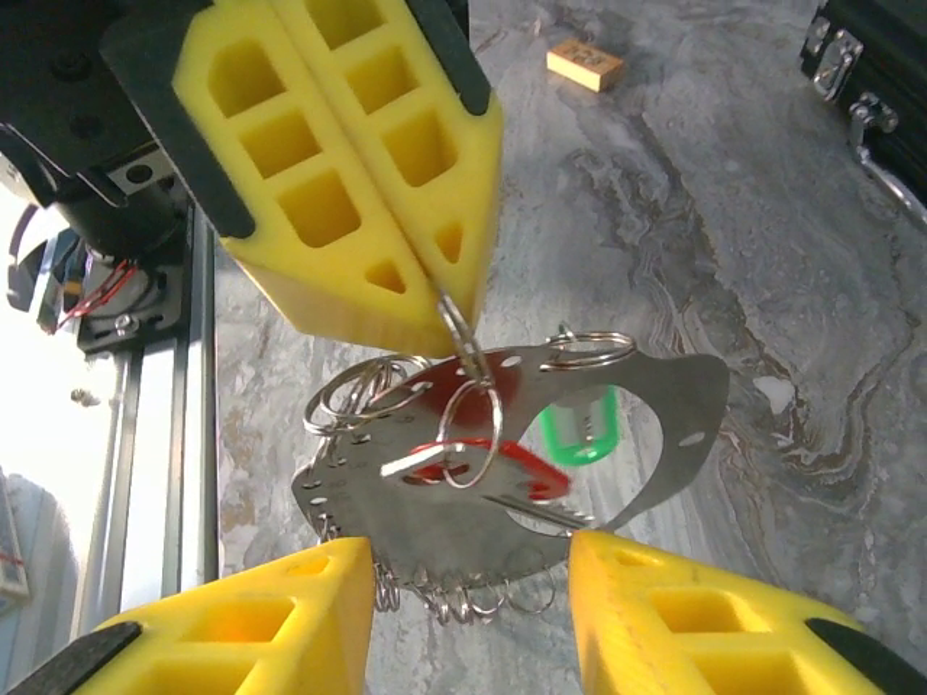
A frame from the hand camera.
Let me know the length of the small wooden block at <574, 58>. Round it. 6 cm
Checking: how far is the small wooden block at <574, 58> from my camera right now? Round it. 46 cm
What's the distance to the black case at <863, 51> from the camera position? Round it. 35 cm
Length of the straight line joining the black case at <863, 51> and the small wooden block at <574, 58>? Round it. 20 cm
